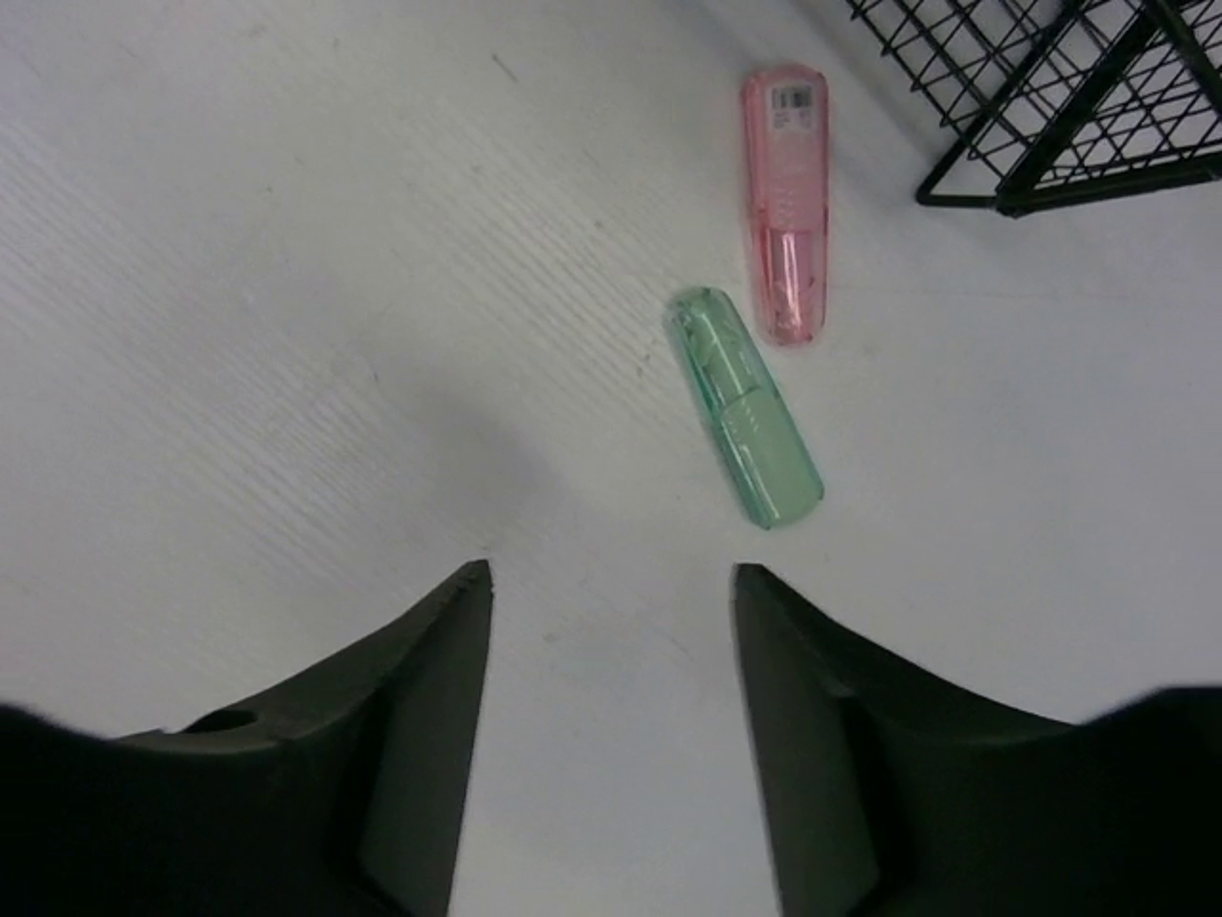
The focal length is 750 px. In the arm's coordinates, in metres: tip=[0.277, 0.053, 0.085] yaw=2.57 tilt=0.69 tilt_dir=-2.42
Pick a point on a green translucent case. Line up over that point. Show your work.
Green translucent case: pixel (745, 405)
Going straight down, the gripper lands at: (545, 479)
Gap right in the image ≈ 0.066 m
Gap up in the image ≈ 0.023 m
Image right, in the arm's axes = (cos(yaw), sin(yaw)) = (cos(2.57), sin(2.57)) = (-0.841, 0.541)
Image up, in the arm's axes = (-sin(yaw), cos(yaw)) = (-0.541, -0.841)
Move = gap right × image right + gap up × image up = 0.066 × (-0.841, 0.541) + 0.023 × (-0.541, -0.841) = (-0.068, 0.016) m
Goal = tip + move = (0.277, 0.053) + (-0.068, 0.016) = (0.209, 0.069) m
Distance to move = √((-0.068)² + 0.016²) = 0.070 m
Already lined up (within 0.02 m)? 0.070 ≥ 0.02, so no
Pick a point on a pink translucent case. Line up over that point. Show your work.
Pink translucent case: pixel (783, 203)
Going straight down, the gripper lands at: (545, 479)
Gap right in the image ≈ 0.076 m
Gap up in the image ≈ 0.087 m
Image right, in the arm's axes = (cos(yaw), sin(yaw)) = (cos(2.57), sin(2.57)) = (-0.841, 0.541)
Image up, in the arm's axes = (-sin(yaw), cos(yaw)) = (-0.541, -0.841)
Move = gap right × image right + gap up × image up = 0.076 × (-0.841, 0.541) + 0.087 × (-0.541, -0.841) = (-0.111, -0.032) m
Goal = tip + move = (0.277, 0.053) + (-0.111, -0.032) = (0.166, 0.021) m
Distance to move = √((-0.111)² + (-0.032)²) = 0.116 m
Already lined up (within 0.02 m)? 0.116 ≥ 0.02, so no
